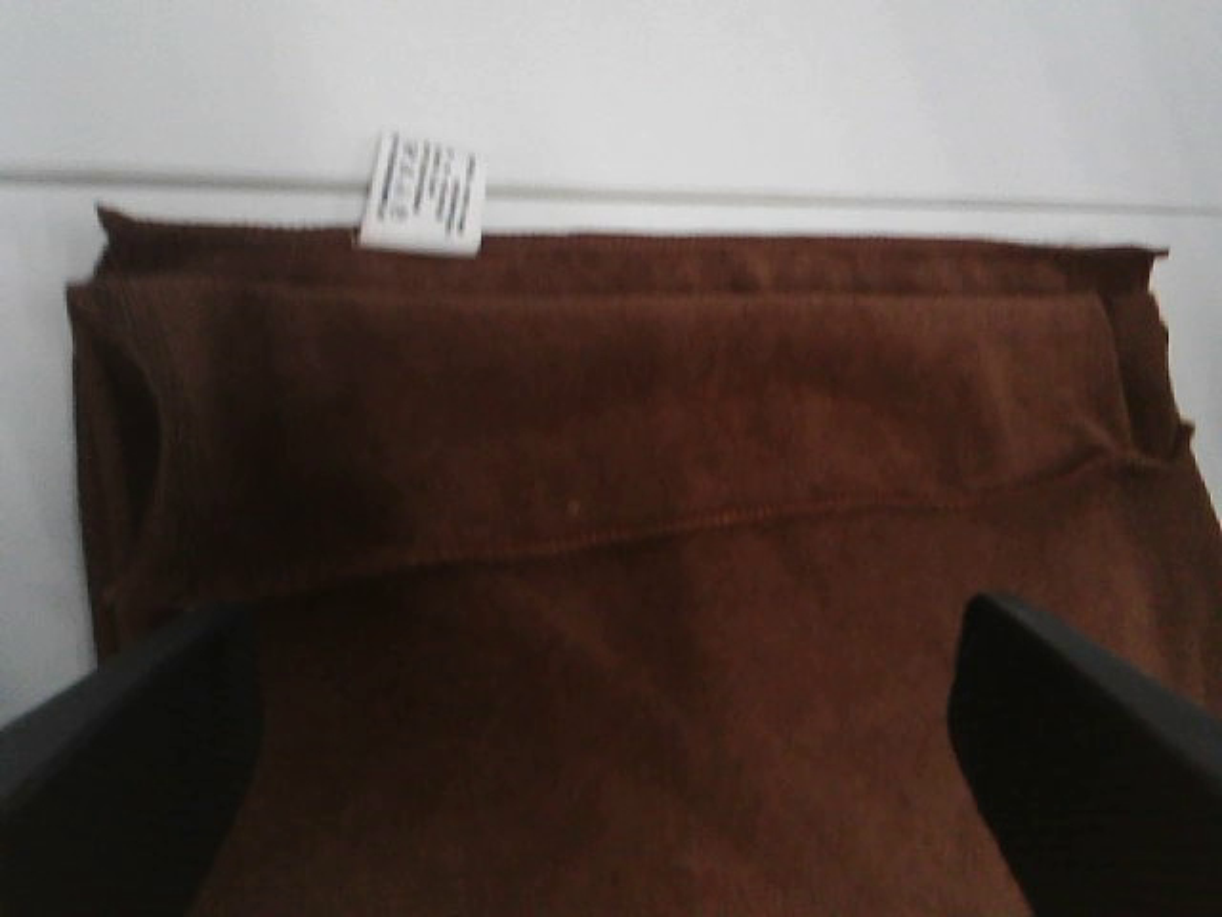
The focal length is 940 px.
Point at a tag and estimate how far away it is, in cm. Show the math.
Position in the image: (422, 191)
Endpoints: (370, 188), (483, 207)
Apparent size = sqrt((483 - 370)^2 + (207 - 188)^2) = 115 px
Physical size: about 2.6 cm
Distance from the camera = focal length * physical size / apparent size = 940 * 2.6 / 115 = 21.3 cm
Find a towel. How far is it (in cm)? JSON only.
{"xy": [631, 575], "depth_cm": 21.8}
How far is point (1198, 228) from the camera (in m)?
0.369
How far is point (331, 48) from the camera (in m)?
0.223
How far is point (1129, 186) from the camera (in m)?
0.357
